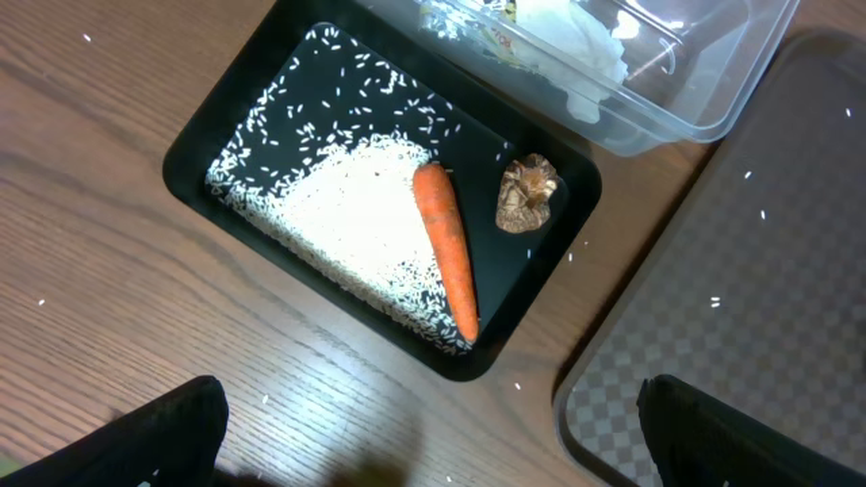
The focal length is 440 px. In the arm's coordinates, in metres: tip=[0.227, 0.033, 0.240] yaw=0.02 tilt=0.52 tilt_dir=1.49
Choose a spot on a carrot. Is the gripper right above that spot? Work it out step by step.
Carrot: at (430, 184)
Spot straight below the gripper: (416, 307)
Offset right in the image ≈ 0.009 m
Offset up in the image ≈ 0.092 m
Image right, in the arm's axes = (cos(yaw), sin(yaw)) = (cos(0.02), sin(0.02)) = (1.000, 0.020)
Image up, in the arm's axes = (-sin(yaw), cos(yaw)) = (-0.020, 1.000)
Move = offset right * image right + offset up * image up = 0.009 * (1.000, 0.020) + 0.092 * (-0.020, 1.000) = (0.007, 0.092) m
Target = tip + move = (0.227, 0.033) + (0.007, 0.092) = (0.234, 0.125) m
Length of the move = sqrt(0.007^2 + 0.092^2) = 0.092 m
Lined up (within 0.02 m)? 0.092 >= 0.02, so no
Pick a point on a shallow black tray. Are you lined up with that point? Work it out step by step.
Shallow black tray: at (512, 271)
Spot straight below the gripper: (416, 307)
Offset right in the image ≈ 0.075 m
Offset up in the image ≈ 0.029 m
Image right, in the arm's axes = (cos(yaw), sin(yaw)) = (cos(0.02), sin(0.02)) = (1.000, 0.020)
Image up, in the arm's axes = (-sin(yaw), cos(yaw)) = (-0.020, 1.000)
Move = offset right * image right + offset up * image up = 0.075 * (1.000, 0.020) + 0.029 * (-0.020, 1.000) = (0.074, 0.031) m
Target = tip + move = (0.227, 0.033) + (0.074, 0.031) = (0.301, 0.064) m
Length of the move = sqrt(0.074^2 + 0.031^2) = 0.080 m
Lined up (within 0.02 m)? 0.080 >= 0.02, so no
